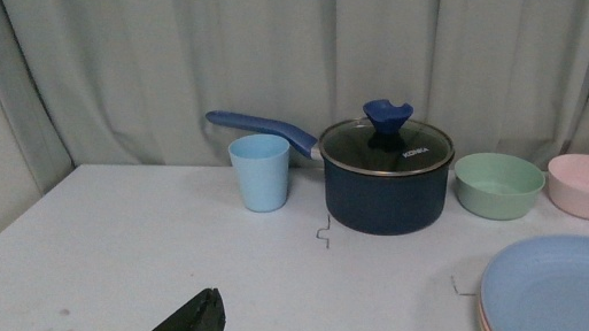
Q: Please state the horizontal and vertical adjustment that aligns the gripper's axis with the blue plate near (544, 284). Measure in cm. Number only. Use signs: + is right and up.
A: 18.5, -24.7
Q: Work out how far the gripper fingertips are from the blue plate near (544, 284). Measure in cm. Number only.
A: 42.2
